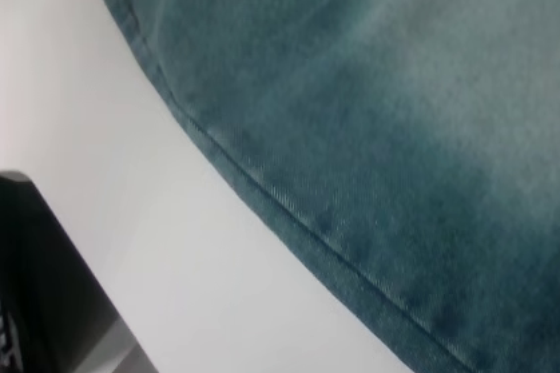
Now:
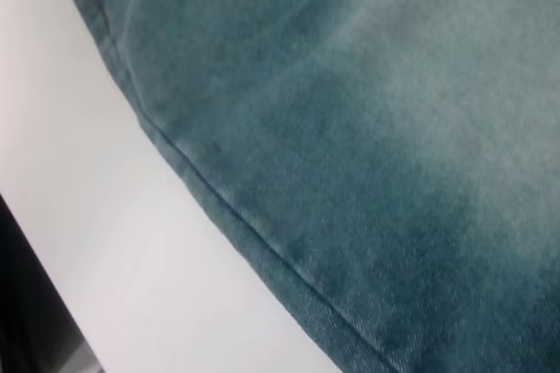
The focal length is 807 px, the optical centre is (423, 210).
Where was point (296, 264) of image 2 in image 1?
[323, 235]
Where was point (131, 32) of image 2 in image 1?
[162, 31]
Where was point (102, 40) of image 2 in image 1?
[133, 38]
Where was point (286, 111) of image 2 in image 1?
[311, 99]
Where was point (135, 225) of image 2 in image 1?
[169, 208]
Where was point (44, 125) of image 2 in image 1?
[79, 119]
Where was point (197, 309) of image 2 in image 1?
[229, 282]
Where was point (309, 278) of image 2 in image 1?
[336, 247]
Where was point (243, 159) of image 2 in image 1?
[272, 144]
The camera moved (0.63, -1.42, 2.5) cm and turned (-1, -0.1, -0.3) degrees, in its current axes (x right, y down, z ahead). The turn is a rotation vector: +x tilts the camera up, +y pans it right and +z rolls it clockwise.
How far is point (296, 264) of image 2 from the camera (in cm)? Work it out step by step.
Same point in image 1: (323, 235)
Lens distortion: small
Corrected for the turn = (323, 235) rotated by (1, 0.1, 0.3) degrees = (324, 220)
Shift in y = 220 - 264 = -44 px
Pixels from centre = 220 - 210 = 10 px
Depth = (focal length · move down - pixels from centre · move ahead) / shift = (807 · (-1.42) - 10 · 2.5) / (-44) = (-1145.94 - 25) / (-44) = -1170.94 / (-44) = 26.6 cm
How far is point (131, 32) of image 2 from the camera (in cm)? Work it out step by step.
Same point in image 1: (162, 31)
Lens distortion: small
Corrected for the turn = (162, 31) rotated by (1, 0.1, 0.3) degrees = (163, 15)
Shift in x = 163 - 131 = 32 px
Pixels from centre = 163 - 423 = -260 px
Depth = (focal length · move right - pixels from centre · move ahead) / shift = (807 · 0.63 - (-260) · 2.5) / 32 = (508.41 - (-650)) / 32 = 1158.41 / 32 = 36.2 cm
